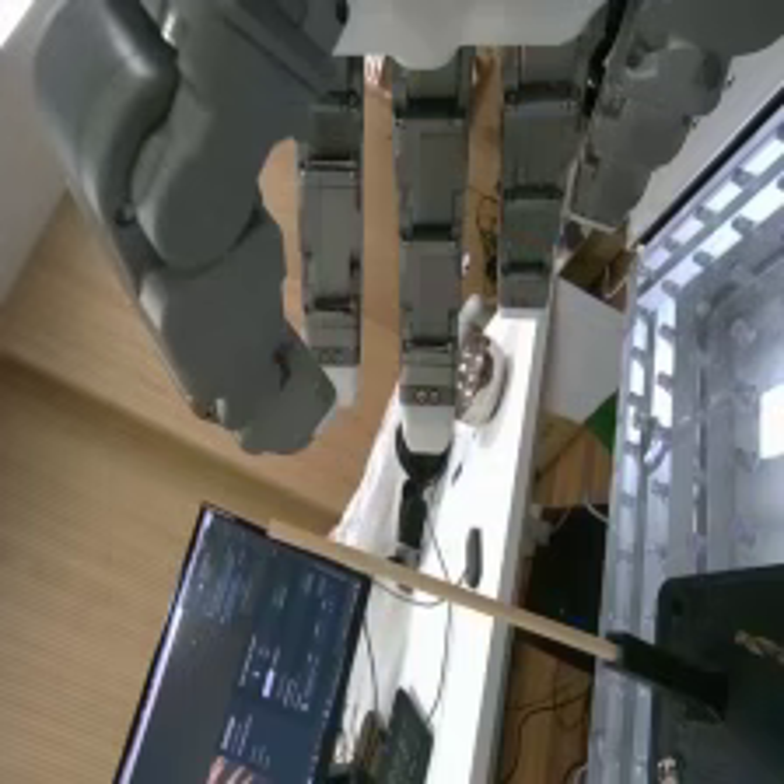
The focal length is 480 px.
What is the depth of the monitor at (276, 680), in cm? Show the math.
Physical size ≈ 32.0 cm
Endpoints: (162, 644), (342, 702)
Size in pixels = √((342 − 162)² + (702 − 644)²) = 189 px
Depth = focal length × physical size ÷ size in pixels = 480 × 32.0 ÷ 189 = 81.3 cm
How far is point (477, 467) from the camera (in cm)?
74.3
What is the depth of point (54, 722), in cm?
213.5
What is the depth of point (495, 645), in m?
0.541
